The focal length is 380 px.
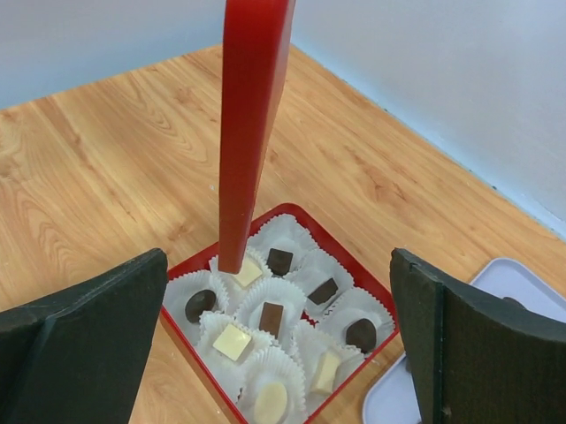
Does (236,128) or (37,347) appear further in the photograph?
(236,128)

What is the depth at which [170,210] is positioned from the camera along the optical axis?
0.47 m

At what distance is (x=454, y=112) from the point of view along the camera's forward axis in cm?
59.5

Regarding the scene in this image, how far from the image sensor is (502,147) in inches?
22.15

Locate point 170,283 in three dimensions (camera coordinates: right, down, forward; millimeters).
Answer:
(-110, 71, 377)

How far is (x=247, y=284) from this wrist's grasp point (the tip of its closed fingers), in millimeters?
265

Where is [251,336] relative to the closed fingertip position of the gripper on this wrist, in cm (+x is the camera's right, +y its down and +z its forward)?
(-2.8, 10.0, 21.7)

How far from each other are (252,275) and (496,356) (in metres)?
0.35

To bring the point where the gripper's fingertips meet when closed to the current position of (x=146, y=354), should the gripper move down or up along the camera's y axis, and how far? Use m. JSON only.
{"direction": "down", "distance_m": 0.030}

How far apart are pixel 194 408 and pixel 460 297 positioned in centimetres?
32.2

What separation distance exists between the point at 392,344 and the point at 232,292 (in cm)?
18.0

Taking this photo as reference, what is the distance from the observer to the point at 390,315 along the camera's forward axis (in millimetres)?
392

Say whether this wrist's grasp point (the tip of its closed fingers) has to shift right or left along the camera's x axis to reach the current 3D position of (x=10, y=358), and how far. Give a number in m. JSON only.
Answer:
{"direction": "left", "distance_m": 0.046}

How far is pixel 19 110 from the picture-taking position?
54.6cm

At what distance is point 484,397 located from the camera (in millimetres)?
76

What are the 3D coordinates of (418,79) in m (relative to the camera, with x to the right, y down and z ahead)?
(0.222, -0.217, 0.612)

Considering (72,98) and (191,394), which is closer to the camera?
(191,394)

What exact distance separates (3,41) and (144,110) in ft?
0.66

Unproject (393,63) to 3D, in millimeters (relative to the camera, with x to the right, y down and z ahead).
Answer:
(186, -251, 632)

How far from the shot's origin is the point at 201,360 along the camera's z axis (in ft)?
1.03

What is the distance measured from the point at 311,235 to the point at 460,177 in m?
0.30

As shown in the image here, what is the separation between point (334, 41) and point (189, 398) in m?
0.63

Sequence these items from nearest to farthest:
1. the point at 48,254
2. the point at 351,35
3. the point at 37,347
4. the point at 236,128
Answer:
the point at 37,347 < the point at 236,128 < the point at 48,254 < the point at 351,35

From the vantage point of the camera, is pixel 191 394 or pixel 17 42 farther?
pixel 17 42

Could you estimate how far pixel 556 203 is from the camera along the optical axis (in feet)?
1.78

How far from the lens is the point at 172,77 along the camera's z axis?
2.104ft

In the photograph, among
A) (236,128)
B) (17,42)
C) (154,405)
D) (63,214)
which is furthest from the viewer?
(17,42)
